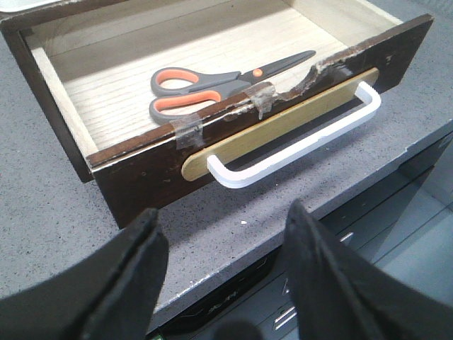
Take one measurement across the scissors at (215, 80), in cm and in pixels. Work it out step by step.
Physical span: about 18.3 cm
Endpoints: (158, 97), (315, 52)
Span in the image = sqrt((315 - 158)^2 + (97 - 52)^2) = 163 px
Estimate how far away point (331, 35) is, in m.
0.414
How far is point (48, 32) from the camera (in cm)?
32.5
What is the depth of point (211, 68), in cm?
38.1
